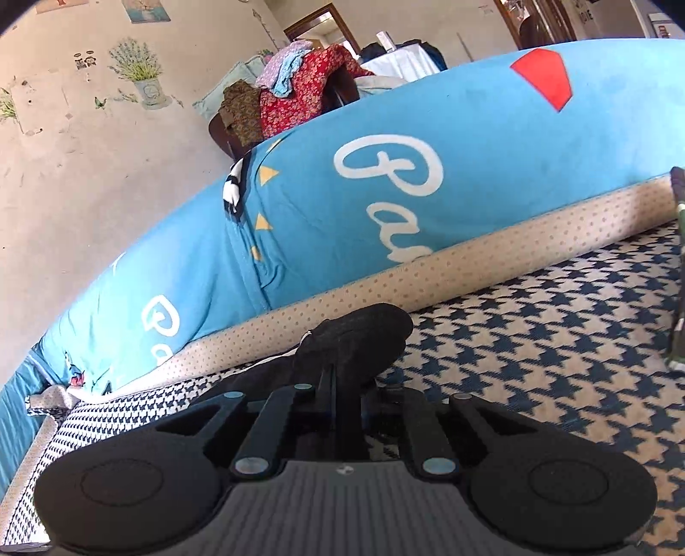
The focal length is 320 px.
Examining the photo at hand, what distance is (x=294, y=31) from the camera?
2.883 m

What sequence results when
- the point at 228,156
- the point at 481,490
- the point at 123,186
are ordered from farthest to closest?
the point at 228,156 > the point at 123,186 > the point at 481,490

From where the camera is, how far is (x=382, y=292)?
25.5cm

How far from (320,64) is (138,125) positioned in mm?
752

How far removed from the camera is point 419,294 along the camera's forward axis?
0.245 meters

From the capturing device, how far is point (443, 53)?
2.640 m

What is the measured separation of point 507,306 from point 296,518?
0.205 metres

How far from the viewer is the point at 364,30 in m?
2.693

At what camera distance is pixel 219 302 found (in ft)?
1.050

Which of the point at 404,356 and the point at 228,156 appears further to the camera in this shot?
the point at 228,156

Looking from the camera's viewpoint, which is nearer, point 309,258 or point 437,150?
point 437,150

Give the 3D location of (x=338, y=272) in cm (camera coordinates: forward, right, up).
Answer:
(27.9, -0.5, 2.1)

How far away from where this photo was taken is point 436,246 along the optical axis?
0.250 meters

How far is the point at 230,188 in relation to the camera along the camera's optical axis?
0.921 feet

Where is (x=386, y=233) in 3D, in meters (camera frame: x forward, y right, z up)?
(0.259, 0.035, 0.053)

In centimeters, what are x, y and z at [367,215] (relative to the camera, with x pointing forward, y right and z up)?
(25.8, 2.0, 6.7)

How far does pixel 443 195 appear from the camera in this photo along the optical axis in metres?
0.237

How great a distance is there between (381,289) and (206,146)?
1355 millimetres

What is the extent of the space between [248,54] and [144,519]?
7.813ft

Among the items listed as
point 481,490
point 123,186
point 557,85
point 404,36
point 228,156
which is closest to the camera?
point 481,490

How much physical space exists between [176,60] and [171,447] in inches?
70.79

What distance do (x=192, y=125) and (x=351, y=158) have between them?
1338 mm

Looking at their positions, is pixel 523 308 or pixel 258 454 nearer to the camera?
pixel 258 454
